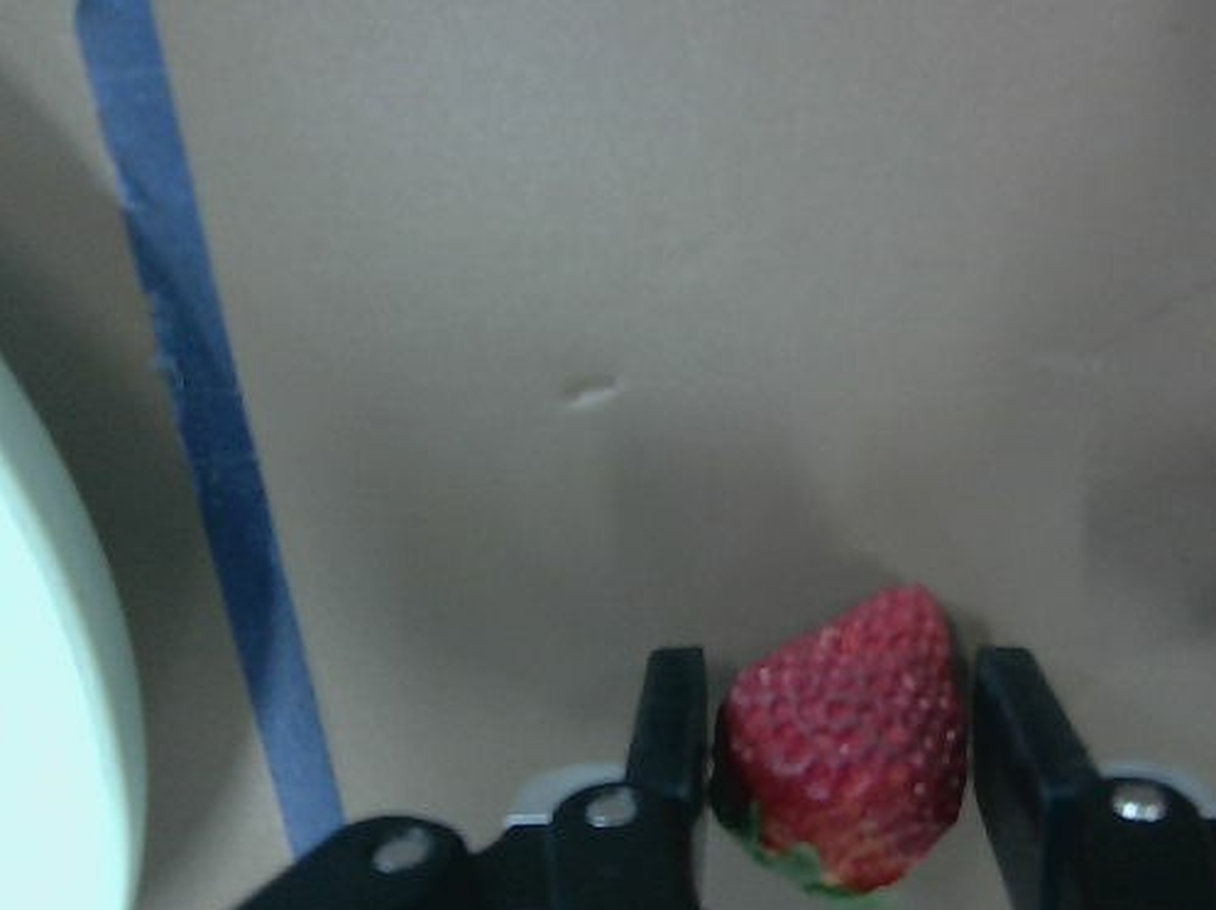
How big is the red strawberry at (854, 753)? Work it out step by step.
Actual size ≈ 3.2 cm
Endpoints: (728, 822), (961, 697)
Size in pixels = √((961 − 728)² + (822 − 697)²) = 264 px
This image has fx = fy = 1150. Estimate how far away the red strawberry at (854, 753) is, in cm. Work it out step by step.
Distance from the camera = focal length × actual size / size in pixels = 1150 × 3.2 / 264 = 13.9 cm
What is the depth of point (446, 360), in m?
0.14
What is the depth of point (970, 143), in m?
0.13
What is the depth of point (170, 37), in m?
0.13
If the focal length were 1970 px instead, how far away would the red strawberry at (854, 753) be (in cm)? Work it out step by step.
Distance from the camera = focal length × actual size / size in pixels = 1970 × 3.2 / 264 = 23.9 cm
